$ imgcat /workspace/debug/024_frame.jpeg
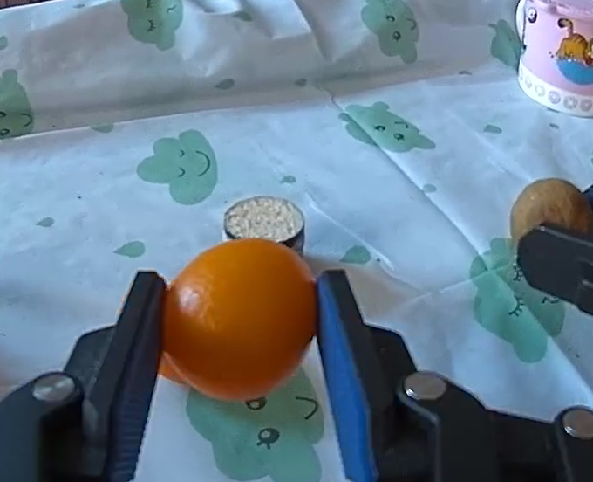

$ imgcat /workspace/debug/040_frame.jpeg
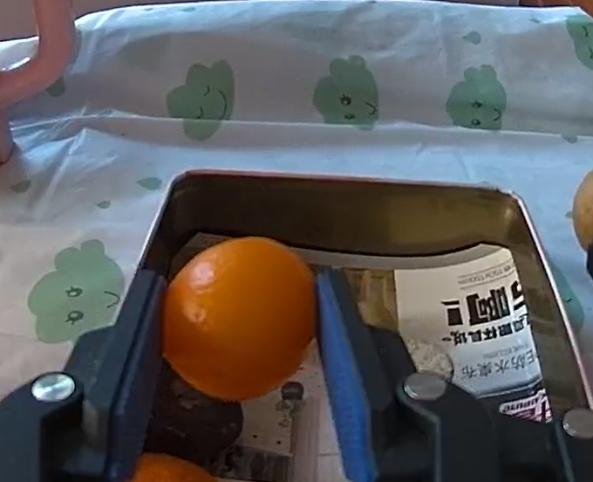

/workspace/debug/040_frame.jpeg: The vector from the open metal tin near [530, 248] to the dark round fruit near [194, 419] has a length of 13.9 centimetres.
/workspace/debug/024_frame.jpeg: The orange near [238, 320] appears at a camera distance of 11.1 centimetres.
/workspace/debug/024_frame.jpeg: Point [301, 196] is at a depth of 26.6 centimetres.
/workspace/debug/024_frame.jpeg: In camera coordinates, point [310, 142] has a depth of 30.5 centimetres.
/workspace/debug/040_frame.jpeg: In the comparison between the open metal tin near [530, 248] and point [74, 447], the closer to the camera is point [74, 447].
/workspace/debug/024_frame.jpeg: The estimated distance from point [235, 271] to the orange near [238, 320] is 1.2 centimetres.
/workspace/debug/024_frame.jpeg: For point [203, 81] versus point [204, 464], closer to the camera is point [204, 464].
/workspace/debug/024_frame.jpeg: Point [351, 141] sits 30.7 centimetres from the camera.
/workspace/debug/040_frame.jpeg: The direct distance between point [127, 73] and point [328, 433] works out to 26.6 centimetres.
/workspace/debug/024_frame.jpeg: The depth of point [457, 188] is 27.4 centimetres.
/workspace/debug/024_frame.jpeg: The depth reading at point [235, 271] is 11.7 centimetres.
